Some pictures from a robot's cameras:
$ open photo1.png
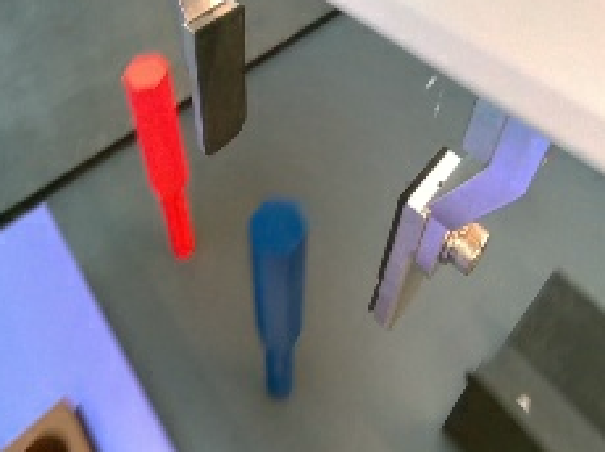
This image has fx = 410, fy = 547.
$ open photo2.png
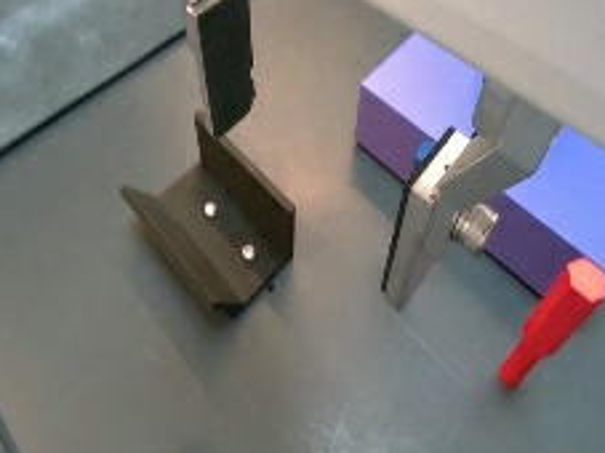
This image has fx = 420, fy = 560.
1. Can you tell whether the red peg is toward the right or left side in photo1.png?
left
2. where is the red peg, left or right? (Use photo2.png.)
right
